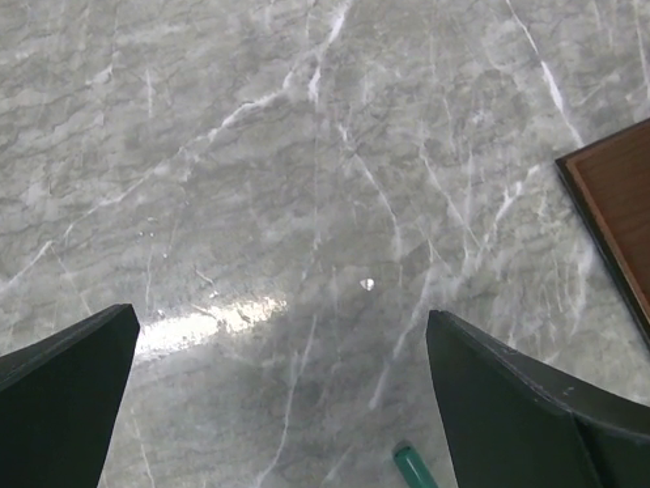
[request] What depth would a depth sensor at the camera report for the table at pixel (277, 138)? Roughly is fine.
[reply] Around 295mm.
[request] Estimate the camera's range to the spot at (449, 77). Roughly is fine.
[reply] Around 310mm.
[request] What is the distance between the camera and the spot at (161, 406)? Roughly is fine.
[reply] Around 265mm.
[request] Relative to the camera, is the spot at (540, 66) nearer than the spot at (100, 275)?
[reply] No.
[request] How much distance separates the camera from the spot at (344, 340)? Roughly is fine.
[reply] Around 279mm.
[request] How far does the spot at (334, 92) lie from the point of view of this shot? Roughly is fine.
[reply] Around 302mm.
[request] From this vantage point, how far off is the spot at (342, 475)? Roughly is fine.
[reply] Around 267mm.
